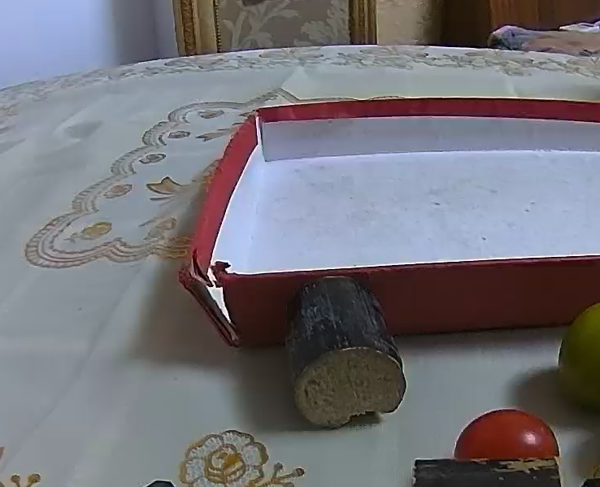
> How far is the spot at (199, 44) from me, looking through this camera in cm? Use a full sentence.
The spot at (199, 44) has a depth from the camera of 97.5 cm.
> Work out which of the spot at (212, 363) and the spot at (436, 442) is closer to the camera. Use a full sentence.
Measured from the camera, the closer of the spot at (212, 363) and the spot at (436, 442) is the spot at (436, 442).
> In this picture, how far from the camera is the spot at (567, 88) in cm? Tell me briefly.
The depth at the spot at (567, 88) is 53.2 cm.
